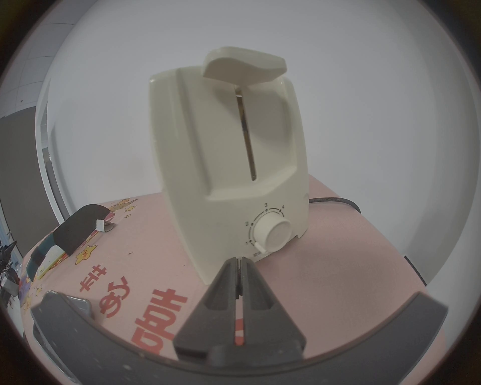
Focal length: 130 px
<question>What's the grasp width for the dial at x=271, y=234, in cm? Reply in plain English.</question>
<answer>The width across the dial at x=271, y=234 works out to 3.0 cm.</answer>
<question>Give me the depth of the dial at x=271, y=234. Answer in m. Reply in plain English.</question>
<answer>The dial at x=271, y=234 is at a depth of 0.087 m.</answer>
